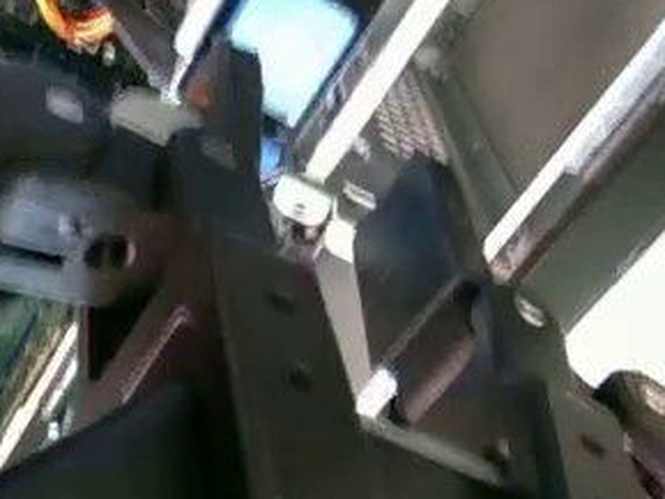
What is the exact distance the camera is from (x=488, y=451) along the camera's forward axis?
101 mm

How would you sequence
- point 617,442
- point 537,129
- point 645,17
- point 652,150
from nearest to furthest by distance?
1. point 617,442
2. point 652,150
3. point 645,17
4. point 537,129

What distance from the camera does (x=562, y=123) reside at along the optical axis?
245mm

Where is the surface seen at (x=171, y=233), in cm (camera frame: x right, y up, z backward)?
(-1.8, 0.2, -10.3)

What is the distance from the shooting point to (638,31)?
0.23 meters

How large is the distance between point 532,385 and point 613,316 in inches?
13.62

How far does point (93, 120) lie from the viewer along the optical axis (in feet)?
0.35

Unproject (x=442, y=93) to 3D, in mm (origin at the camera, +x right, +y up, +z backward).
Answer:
(39, 56, -325)

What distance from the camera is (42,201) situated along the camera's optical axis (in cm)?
9.7

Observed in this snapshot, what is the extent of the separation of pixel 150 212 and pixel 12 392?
0.886 ft

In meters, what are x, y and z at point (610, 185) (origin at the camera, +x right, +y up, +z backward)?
(0.056, 0.013, -0.187)

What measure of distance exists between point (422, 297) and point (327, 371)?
48 millimetres

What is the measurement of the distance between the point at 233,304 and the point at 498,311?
4.7cm

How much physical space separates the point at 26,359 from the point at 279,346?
0.28 meters

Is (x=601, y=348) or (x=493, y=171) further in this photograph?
(x=601, y=348)

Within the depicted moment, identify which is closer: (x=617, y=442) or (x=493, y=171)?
(x=617, y=442)

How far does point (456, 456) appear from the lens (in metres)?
0.10

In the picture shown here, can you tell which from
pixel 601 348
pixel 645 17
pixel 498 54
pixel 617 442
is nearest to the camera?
pixel 617 442

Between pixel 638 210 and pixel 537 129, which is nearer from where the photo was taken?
pixel 638 210

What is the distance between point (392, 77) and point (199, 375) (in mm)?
120

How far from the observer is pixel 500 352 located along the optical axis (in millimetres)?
111

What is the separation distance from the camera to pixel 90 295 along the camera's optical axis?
0.11 meters

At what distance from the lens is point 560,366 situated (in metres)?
0.12
